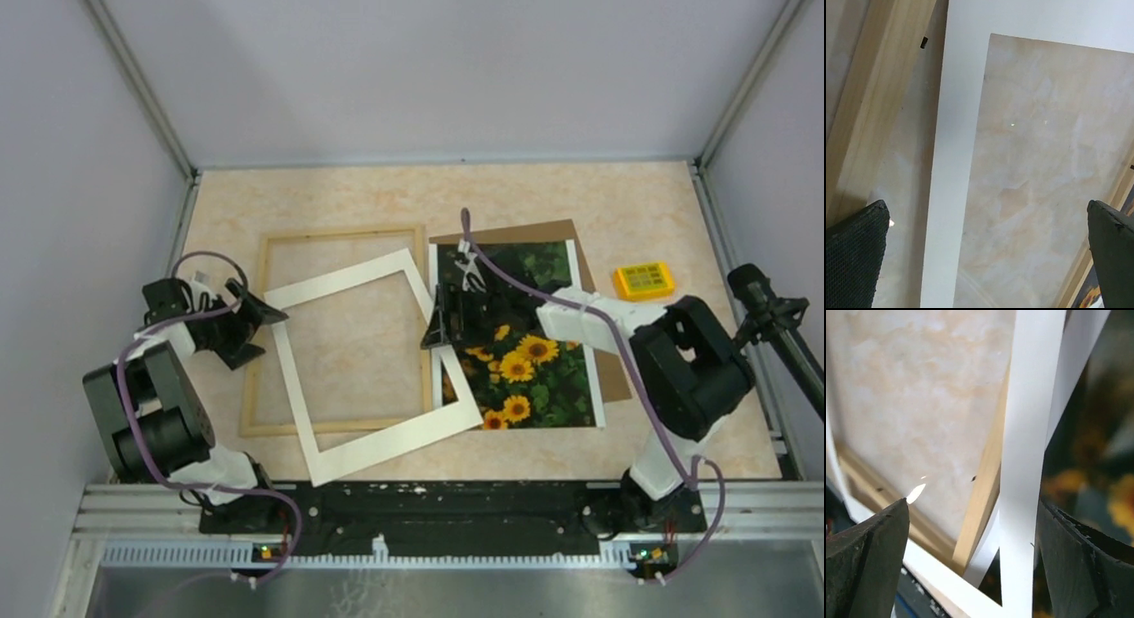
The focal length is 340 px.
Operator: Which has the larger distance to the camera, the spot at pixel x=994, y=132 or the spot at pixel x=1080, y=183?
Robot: My answer is the spot at pixel x=1080, y=183.
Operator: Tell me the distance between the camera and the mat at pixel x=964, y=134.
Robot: Somewhere near 7.0 inches.
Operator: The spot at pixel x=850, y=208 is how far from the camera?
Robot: Maybe 5.3 inches.
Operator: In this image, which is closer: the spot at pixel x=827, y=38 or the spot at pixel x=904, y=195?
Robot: The spot at pixel x=827, y=38 is closest.
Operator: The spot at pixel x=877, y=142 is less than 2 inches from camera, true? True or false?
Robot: false
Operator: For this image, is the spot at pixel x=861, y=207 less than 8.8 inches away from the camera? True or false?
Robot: true
